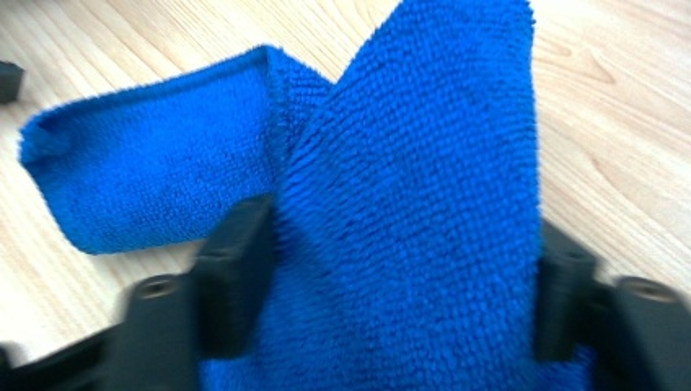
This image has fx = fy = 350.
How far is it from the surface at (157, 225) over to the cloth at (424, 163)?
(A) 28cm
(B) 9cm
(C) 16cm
B
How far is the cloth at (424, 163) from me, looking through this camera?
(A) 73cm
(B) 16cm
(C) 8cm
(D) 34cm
C
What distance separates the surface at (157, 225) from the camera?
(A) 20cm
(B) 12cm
B
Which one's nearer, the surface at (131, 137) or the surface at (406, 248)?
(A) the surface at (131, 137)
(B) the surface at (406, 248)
B
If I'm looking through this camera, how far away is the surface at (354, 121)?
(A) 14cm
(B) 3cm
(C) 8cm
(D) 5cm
C
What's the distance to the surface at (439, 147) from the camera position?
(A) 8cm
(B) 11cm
A
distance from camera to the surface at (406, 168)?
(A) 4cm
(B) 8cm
B
